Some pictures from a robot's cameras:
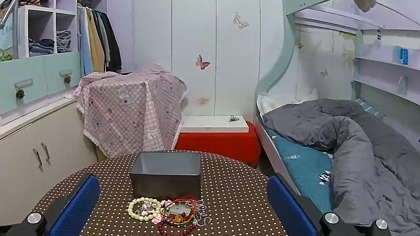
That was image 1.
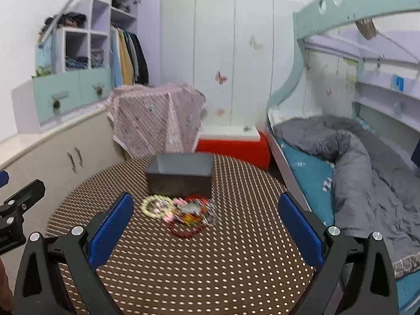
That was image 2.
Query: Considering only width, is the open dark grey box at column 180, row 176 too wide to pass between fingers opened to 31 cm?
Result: No
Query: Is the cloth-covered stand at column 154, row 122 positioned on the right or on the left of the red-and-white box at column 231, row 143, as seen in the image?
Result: Left
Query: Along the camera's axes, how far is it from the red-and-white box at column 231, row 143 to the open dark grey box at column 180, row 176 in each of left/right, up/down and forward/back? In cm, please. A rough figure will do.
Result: Left 28 cm, then down 7 cm, then back 122 cm
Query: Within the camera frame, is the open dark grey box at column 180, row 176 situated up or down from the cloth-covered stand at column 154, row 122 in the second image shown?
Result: Down
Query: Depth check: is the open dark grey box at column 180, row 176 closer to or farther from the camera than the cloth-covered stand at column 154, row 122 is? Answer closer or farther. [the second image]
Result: Closer
